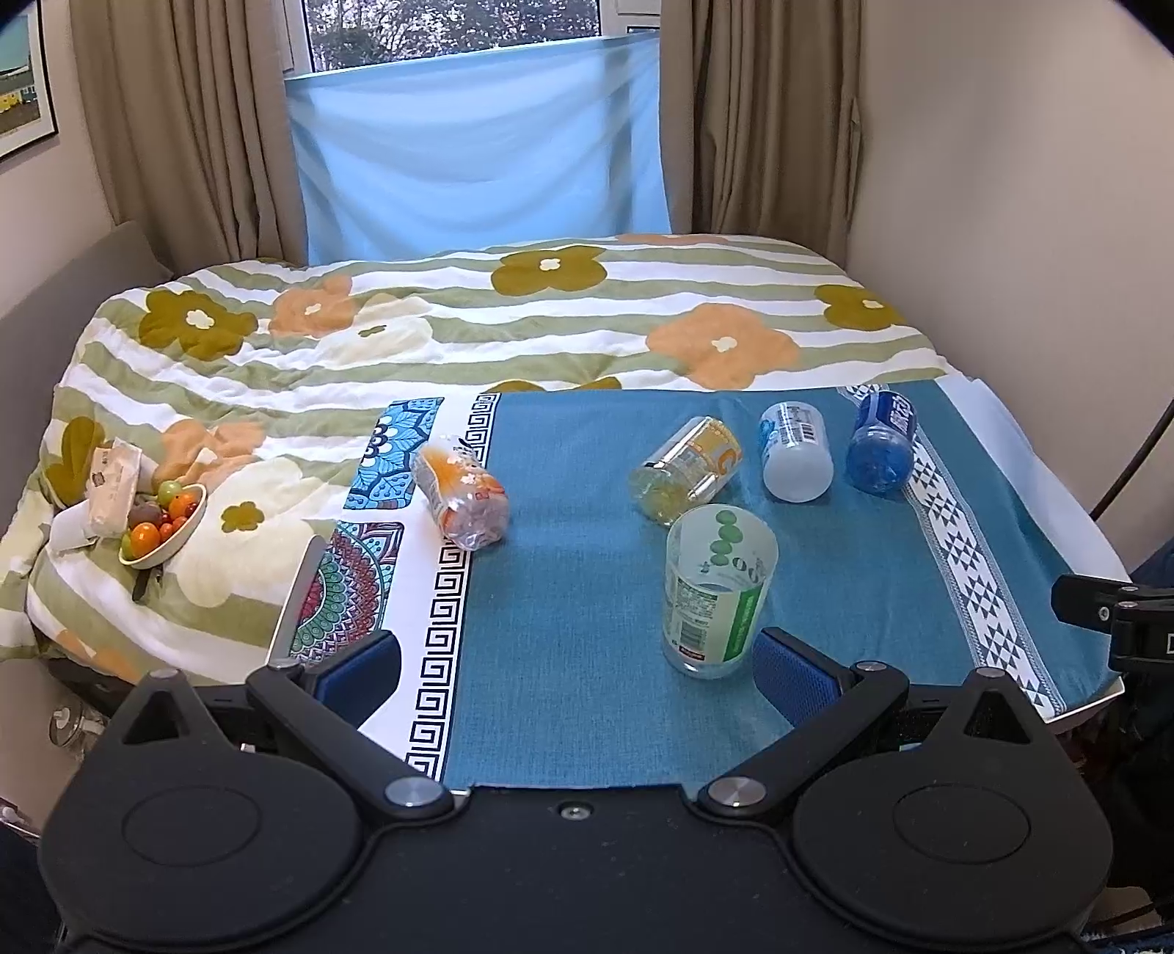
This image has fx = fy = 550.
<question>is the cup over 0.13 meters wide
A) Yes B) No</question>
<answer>B)</answer>
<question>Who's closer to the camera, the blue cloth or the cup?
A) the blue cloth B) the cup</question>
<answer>B)</answer>
